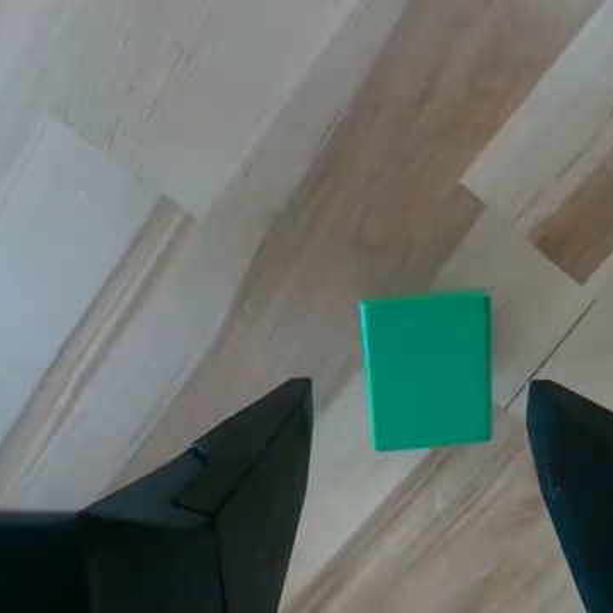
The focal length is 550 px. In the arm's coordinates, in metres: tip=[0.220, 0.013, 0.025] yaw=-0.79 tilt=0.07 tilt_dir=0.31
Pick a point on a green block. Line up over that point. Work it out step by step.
Green block: at (424, 370)
Going straight down, the gripper lands at: (418, 365)
Error right in the image: about 0.001 m
Error up in the image: about -0.001 m
Image right, in the arm's axes = (cos(yaw), sin(yaw)) = (cos(-0.79), sin(-0.79)) = (0.704, -0.710)
Image up, in the arm's axes = (-sin(yaw), cos(yaw)) = (0.710, 0.704)
Move = error right * image right + error up * image up = 0.001 * (0.704, -0.710) + (-0.001) * (0.710, 0.704) = (0.000, -0.001) m
New position = tip + move = (0.220, 0.013) + (0.000, -0.001) = (0.220, 0.012) m
Distance to move = sqrt(0.000^2 + (-0.001)^2) = 0.001 m
Lined up to begin with (within 0.02 m)? 0.001 < 0.02, so yes
